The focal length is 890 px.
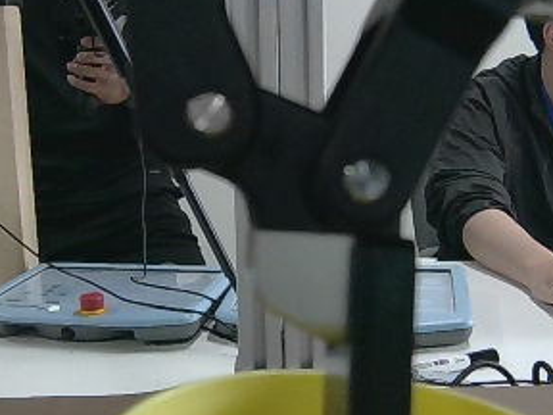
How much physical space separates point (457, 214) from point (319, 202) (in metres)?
1.302

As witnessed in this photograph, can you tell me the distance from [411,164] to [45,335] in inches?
39.40

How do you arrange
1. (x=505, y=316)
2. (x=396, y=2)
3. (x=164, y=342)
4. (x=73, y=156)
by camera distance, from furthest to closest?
(x=73, y=156)
(x=505, y=316)
(x=164, y=342)
(x=396, y=2)

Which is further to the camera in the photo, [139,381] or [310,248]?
[139,381]

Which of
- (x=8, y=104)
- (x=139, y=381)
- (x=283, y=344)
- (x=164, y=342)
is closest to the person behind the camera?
(x=283, y=344)

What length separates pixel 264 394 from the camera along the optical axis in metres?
0.136

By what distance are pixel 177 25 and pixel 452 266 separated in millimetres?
1111

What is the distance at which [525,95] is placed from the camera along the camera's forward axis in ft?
5.114

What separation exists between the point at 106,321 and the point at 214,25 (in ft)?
3.089

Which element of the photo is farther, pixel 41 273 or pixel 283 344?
pixel 41 273

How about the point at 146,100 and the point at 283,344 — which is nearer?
the point at 146,100

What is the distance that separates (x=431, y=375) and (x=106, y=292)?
43.6cm

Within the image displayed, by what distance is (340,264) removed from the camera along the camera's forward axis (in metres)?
0.121

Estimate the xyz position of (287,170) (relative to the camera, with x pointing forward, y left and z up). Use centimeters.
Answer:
(12.0, -0.1, 0.5)

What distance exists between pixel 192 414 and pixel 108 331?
3.057 ft

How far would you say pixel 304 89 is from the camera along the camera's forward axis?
1.891 feet

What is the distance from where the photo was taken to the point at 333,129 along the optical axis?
117mm

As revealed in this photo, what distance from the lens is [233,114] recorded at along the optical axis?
0.117 m

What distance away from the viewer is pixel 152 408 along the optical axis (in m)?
0.122

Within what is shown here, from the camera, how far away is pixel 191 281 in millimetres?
1168

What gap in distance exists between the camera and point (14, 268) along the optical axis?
1260 millimetres

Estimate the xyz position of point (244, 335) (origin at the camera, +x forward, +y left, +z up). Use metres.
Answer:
(0.618, 0.022, -0.088)

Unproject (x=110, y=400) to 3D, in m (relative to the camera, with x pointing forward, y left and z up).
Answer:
(0.643, 0.119, -0.138)
